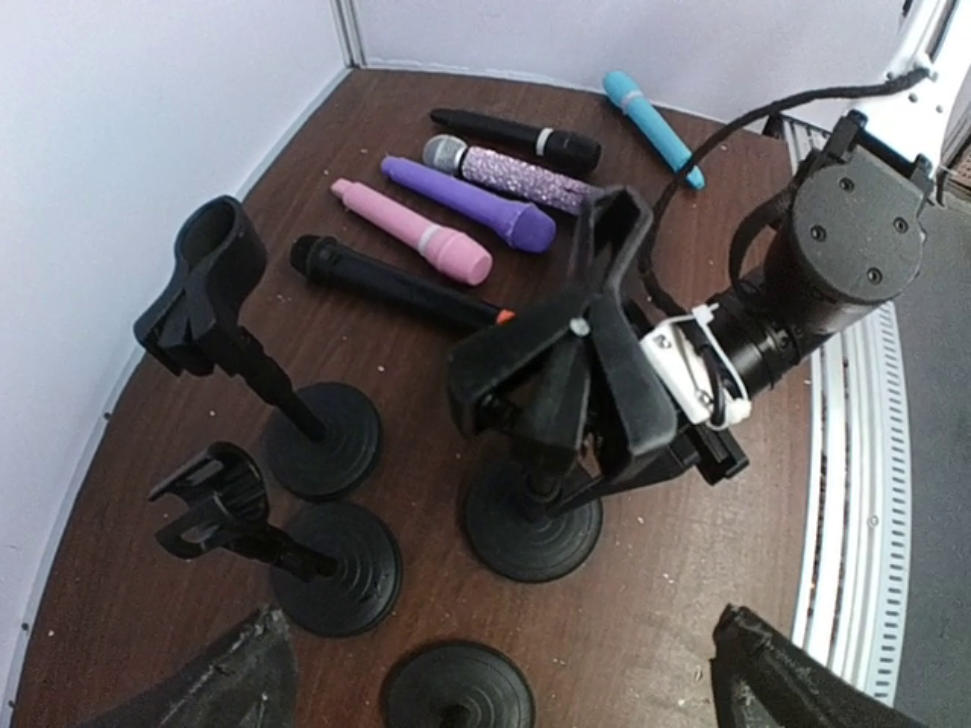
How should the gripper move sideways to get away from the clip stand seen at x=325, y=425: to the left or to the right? right
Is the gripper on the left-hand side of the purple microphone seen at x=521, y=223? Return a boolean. true
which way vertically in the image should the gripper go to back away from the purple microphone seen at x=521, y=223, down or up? down
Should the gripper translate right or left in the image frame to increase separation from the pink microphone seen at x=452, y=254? right
